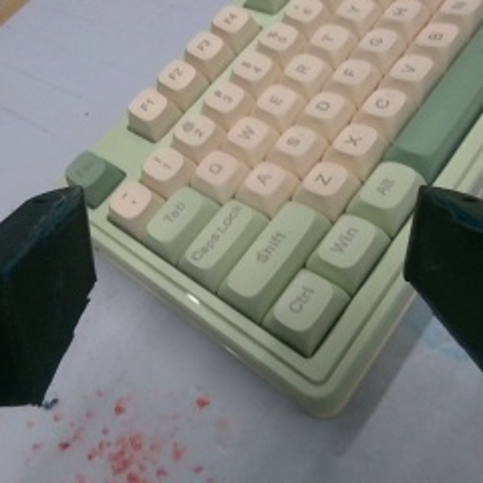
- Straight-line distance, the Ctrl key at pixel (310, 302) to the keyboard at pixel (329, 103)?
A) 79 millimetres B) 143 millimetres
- A
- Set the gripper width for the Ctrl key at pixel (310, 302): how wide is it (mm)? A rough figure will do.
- 16 millimetres
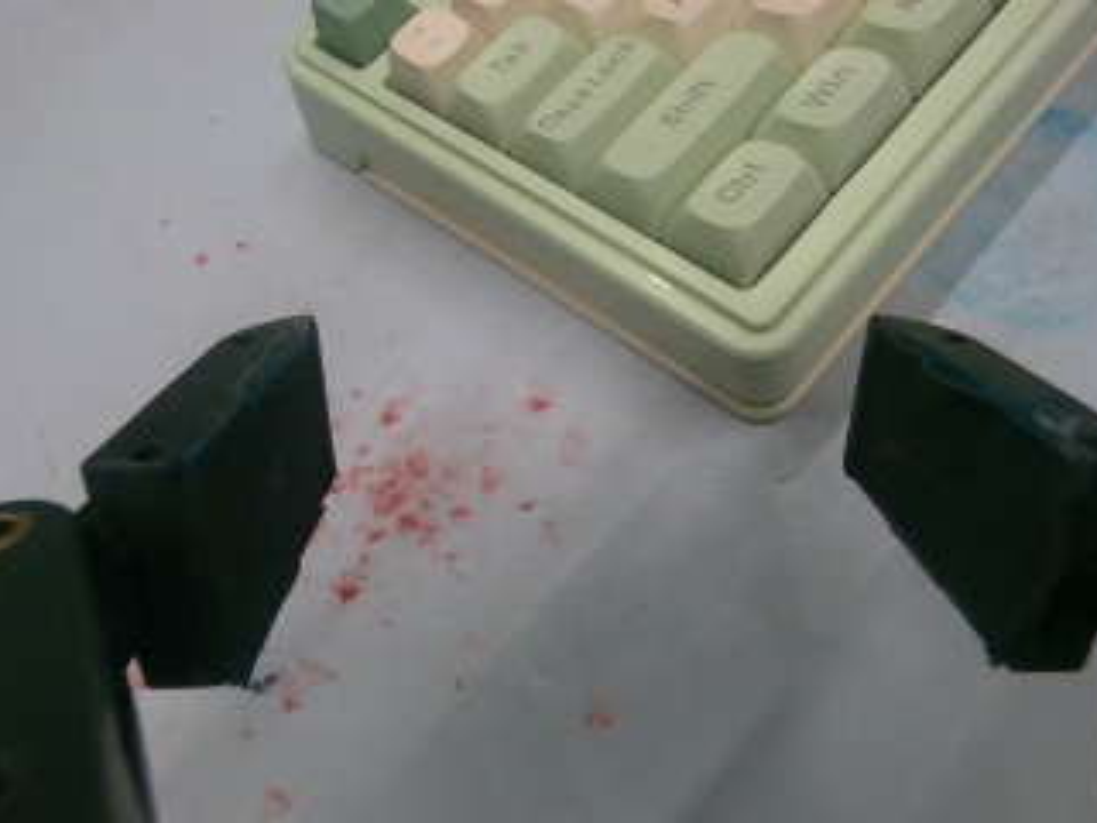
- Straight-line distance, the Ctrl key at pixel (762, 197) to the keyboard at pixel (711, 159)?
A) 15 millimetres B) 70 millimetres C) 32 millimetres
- A
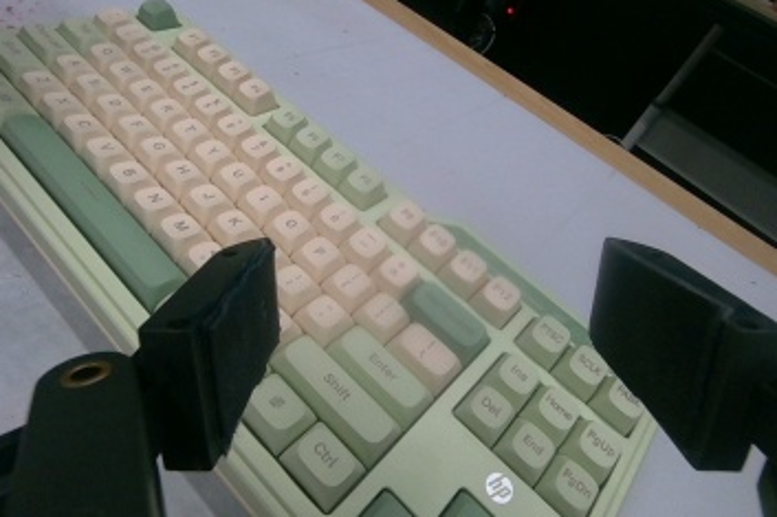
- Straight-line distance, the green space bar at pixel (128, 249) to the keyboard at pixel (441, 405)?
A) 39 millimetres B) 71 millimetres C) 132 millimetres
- C
